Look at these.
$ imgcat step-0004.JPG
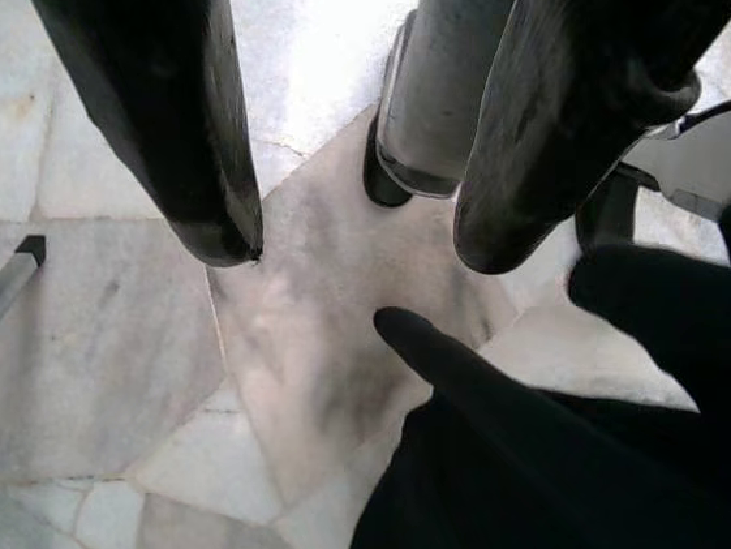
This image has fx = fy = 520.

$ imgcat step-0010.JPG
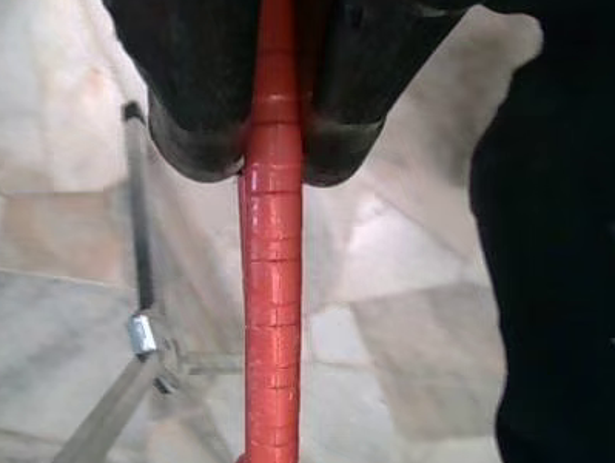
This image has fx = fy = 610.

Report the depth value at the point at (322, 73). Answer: 2.7 in
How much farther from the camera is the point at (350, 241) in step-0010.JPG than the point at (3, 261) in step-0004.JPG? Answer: 10.9 in
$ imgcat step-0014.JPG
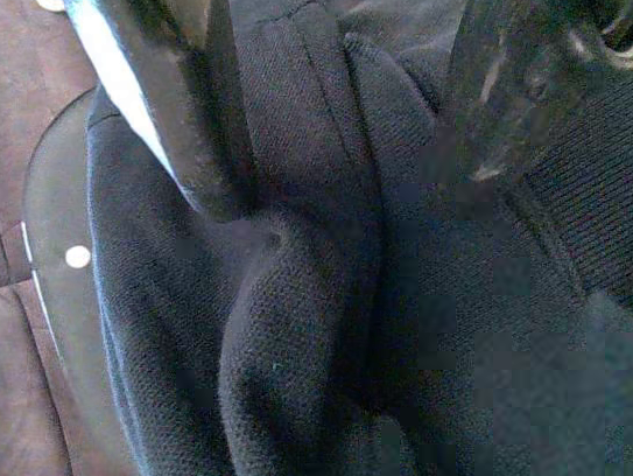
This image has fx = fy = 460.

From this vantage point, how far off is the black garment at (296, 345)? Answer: 2.7 in
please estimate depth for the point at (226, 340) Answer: 2.8 in
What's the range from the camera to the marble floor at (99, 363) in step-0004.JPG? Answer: 23.3 in
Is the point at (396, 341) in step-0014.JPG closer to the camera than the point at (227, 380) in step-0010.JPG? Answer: yes
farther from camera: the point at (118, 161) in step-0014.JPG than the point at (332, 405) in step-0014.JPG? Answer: yes
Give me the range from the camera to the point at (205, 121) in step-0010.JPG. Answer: 2.8 in
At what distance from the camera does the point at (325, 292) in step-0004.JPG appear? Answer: 23.9 in
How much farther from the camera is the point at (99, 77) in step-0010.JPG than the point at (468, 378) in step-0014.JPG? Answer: 27.4 in
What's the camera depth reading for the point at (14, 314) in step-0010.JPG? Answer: 34.2 in
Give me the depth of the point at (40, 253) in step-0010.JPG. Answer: 33.0 in
